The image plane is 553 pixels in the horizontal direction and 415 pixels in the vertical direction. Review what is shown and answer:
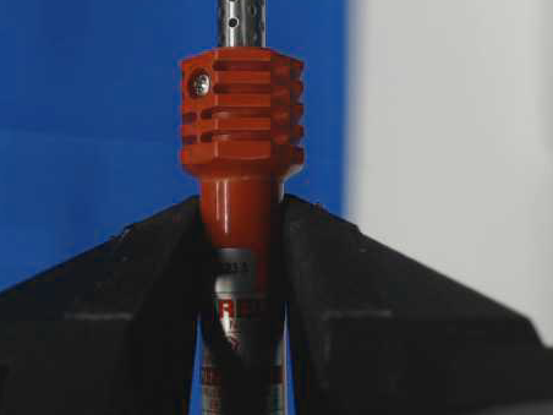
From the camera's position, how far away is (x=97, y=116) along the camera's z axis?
34.0 centimetres

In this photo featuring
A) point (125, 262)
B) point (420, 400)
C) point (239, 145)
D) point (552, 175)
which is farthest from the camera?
point (552, 175)

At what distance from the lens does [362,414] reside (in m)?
0.070

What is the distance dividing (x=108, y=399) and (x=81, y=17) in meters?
0.313

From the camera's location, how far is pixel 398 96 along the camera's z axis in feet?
1.085

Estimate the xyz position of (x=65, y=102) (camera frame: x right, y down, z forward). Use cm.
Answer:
(-9.2, -4.6, 34.3)

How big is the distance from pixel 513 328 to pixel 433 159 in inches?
9.68

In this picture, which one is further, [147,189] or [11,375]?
[147,189]

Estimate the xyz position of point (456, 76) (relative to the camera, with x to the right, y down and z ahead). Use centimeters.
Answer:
(7.5, -5.4, 33.3)

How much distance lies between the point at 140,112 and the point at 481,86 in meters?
0.144

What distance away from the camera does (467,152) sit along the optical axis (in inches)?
12.64

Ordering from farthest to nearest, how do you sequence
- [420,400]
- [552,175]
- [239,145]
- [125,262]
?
[552,175]
[239,145]
[125,262]
[420,400]

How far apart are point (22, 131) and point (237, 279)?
0.739ft

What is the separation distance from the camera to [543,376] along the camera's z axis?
0.241 ft

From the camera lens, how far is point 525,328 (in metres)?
0.080

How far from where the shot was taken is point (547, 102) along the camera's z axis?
1.073 feet

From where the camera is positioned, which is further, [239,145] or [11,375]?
[239,145]

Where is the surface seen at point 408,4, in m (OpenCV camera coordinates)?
(0.057, -0.088, 0.345)

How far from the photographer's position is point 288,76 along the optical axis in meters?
0.151

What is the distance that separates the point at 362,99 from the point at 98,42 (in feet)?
0.395

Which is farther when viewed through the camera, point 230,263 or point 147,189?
point 147,189

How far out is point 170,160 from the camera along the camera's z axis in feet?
1.091

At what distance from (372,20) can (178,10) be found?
87 millimetres
